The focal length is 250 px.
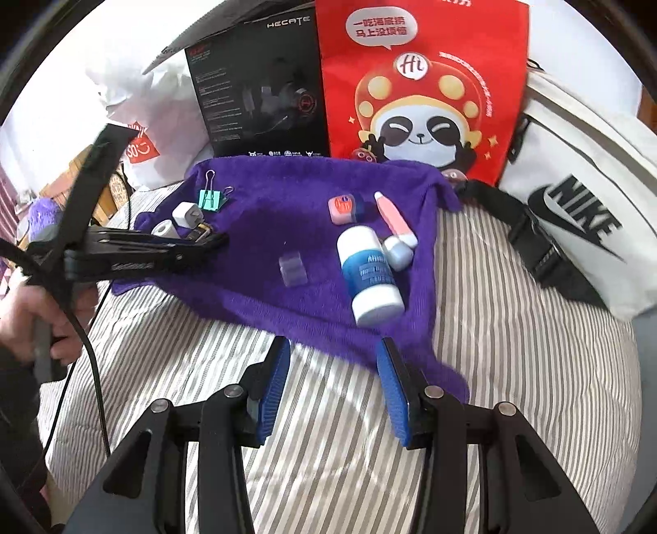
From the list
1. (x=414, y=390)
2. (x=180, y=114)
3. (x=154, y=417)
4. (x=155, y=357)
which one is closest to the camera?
(x=154, y=417)

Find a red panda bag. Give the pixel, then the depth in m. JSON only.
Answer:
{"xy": [423, 90], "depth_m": 0.204}

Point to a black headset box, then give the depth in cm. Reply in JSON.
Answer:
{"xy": [263, 90], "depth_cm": 26.0}

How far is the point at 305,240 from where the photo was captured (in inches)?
9.77

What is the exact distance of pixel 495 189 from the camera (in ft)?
0.82

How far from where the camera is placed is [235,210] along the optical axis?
290 millimetres

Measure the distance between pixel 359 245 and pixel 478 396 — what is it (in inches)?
5.88

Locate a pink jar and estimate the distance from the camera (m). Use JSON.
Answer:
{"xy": [343, 208], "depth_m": 0.244}

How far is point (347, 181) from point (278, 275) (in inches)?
5.59

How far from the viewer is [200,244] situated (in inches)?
8.69

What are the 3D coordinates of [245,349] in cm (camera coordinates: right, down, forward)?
(-7.1, 5.7, 19.0)

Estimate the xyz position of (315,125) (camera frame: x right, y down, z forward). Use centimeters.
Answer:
(-2.5, -20.6, 29.3)

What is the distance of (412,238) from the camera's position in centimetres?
22.3

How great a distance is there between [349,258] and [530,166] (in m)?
0.25

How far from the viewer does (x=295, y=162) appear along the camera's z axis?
29.4 centimetres

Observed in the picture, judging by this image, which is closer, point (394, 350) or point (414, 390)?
point (414, 390)

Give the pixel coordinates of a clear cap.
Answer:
[292,269]

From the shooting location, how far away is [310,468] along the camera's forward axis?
0.13m

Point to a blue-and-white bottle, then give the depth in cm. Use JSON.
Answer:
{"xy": [368, 271], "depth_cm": 17.7}

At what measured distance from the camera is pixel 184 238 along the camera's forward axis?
25.7 centimetres

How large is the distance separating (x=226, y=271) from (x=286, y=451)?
17.2 cm

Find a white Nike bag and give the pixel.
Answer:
(583,206)

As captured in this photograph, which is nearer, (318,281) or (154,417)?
(154,417)
